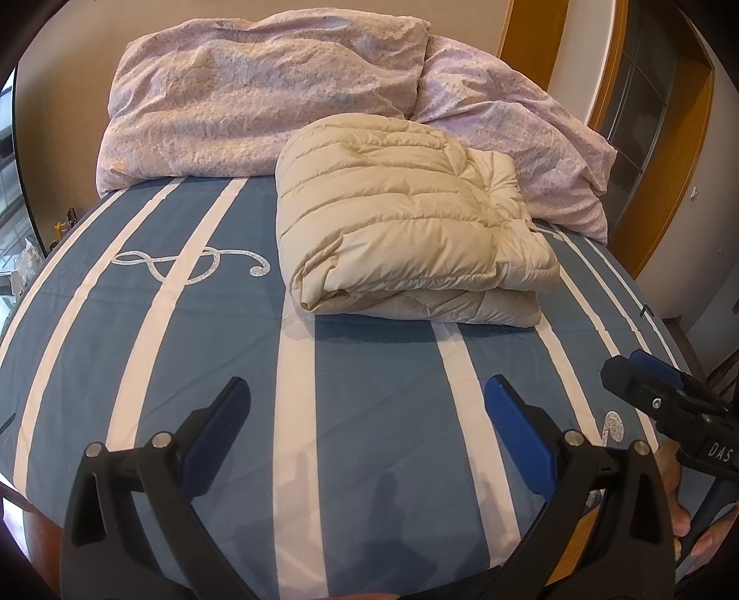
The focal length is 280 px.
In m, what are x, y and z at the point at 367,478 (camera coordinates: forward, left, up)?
(0.150, 0.000, -0.110)

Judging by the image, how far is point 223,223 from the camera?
0.313m

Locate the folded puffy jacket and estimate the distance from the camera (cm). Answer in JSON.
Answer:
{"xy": [405, 230], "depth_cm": 18.9}

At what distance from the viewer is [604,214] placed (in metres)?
0.534

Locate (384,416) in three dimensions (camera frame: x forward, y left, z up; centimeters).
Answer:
(18.3, -1.2, -7.9)

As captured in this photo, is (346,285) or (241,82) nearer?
(346,285)

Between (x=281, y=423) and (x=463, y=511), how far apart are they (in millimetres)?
134

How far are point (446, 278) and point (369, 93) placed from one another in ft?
1.235

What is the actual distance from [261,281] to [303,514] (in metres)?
0.199

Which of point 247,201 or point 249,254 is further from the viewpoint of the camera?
point 247,201

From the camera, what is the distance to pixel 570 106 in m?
0.487

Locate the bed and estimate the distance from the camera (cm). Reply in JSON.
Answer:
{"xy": [378, 415], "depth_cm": 18.3}

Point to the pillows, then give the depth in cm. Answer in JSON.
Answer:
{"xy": [258, 92], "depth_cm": 35.2}

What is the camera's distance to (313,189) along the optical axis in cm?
22.9

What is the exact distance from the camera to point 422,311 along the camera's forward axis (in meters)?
0.234

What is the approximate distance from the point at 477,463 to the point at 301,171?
29.0 cm

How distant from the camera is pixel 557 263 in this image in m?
0.229

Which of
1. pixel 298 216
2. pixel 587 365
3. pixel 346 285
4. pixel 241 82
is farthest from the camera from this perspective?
pixel 241 82

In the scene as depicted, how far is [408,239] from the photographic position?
187mm

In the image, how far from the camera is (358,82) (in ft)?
1.207
